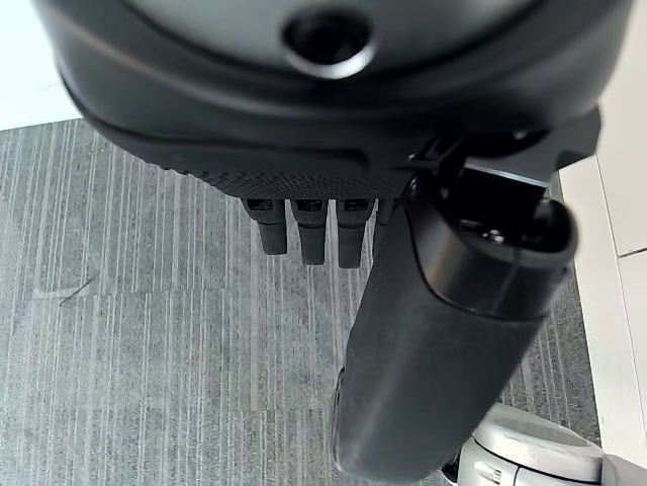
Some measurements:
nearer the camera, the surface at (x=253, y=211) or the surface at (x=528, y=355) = the surface at (x=253, y=211)
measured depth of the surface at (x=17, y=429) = 50.6 centimeters
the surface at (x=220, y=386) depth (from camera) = 49.6 centimeters
